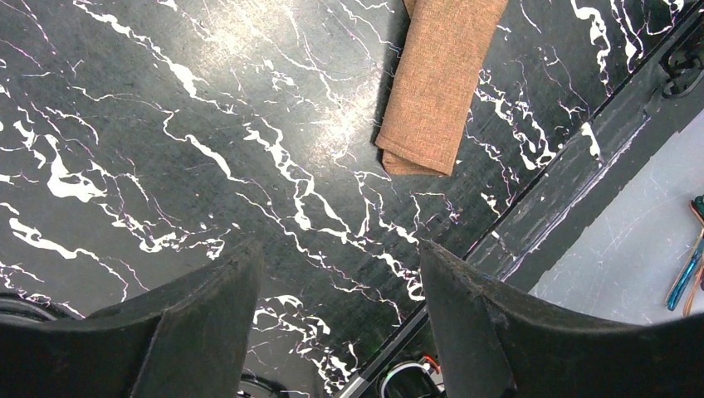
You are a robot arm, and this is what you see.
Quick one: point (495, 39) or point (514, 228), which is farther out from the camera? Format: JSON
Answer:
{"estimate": "point (514, 228)"}
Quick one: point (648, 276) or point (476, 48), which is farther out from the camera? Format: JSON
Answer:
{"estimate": "point (648, 276)"}
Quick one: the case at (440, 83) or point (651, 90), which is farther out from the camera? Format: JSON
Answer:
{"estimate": "point (651, 90)"}
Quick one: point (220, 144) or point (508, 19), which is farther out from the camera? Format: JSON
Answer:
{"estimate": "point (508, 19)"}
